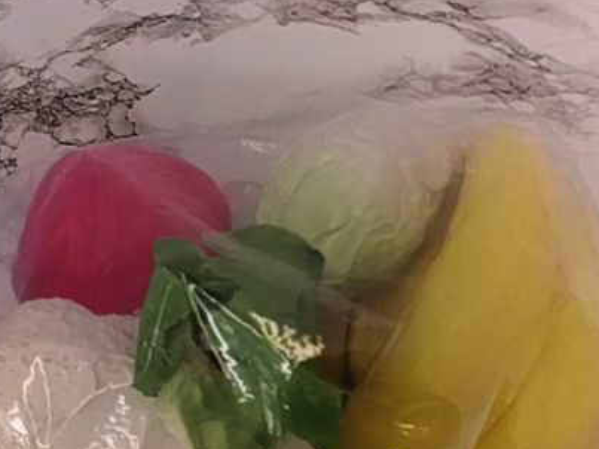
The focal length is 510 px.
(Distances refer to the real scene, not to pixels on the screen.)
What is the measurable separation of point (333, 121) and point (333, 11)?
74mm

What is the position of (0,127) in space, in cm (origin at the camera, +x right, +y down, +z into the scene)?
(-20.5, -6.7, 30.6)

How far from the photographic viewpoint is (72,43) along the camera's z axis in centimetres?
31.3

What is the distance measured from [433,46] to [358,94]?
5.0 cm

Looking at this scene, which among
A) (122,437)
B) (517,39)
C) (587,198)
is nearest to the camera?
(122,437)

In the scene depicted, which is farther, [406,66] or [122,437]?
[406,66]

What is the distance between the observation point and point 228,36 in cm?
28.8

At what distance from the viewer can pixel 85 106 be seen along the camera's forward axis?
0.29m

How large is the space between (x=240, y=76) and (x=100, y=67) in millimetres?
98

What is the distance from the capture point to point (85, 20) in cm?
31.8

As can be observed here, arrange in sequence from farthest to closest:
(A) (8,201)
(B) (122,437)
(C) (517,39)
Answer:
1. (A) (8,201)
2. (C) (517,39)
3. (B) (122,437)

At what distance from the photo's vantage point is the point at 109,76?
297mm

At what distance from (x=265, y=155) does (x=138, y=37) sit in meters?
0.13

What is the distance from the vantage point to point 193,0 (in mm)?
302

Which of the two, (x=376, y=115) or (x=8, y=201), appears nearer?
(x=376, y=115)

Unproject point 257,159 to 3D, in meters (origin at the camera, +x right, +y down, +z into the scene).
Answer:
(-0.021, -0.033, 0.261)

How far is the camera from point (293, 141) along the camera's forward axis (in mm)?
259

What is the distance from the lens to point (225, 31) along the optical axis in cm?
28.9

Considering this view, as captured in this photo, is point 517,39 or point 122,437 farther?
point 517,39

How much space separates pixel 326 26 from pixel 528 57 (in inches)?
4.52

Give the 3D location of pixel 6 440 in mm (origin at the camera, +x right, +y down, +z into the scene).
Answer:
(-64, 47, 93)

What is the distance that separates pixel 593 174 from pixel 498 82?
2.72 inches

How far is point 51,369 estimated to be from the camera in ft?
0.32
